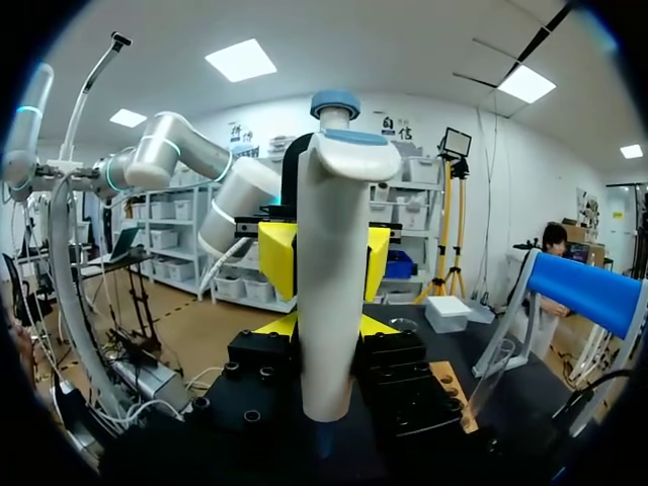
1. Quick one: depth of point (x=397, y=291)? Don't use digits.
Two hundred seventeen centimetres
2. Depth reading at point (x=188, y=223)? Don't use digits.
Two hundred eight centimetres
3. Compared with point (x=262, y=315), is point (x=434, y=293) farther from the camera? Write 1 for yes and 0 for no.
0
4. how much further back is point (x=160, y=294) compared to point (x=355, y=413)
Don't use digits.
One hundred eighty-seven centimetres
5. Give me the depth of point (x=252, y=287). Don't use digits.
Two hundred nine centimetres
